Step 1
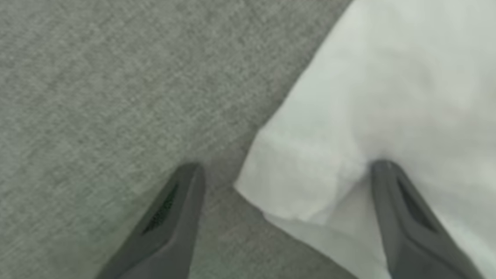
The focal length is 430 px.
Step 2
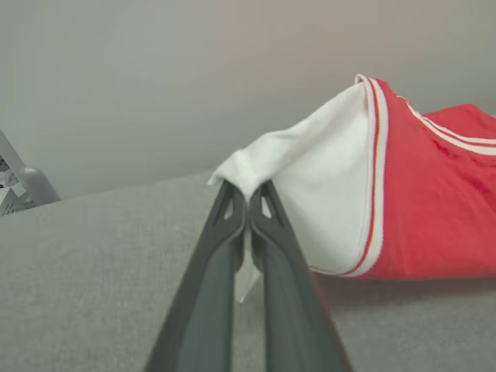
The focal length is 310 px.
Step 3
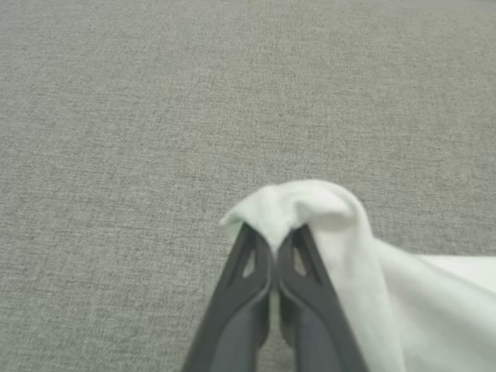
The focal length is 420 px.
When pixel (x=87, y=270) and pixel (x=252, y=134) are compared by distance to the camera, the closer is pixel (x=87, y=270).
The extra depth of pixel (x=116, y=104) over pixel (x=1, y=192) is 0.040m.
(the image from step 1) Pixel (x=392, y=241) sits 0.081m from the camera.
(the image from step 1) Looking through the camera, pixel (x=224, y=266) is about 0.097m away.
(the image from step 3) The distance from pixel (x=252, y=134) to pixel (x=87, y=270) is 0.096m.
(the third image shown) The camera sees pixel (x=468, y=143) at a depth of 0.200m.
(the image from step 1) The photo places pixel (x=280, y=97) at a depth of 0.087m.
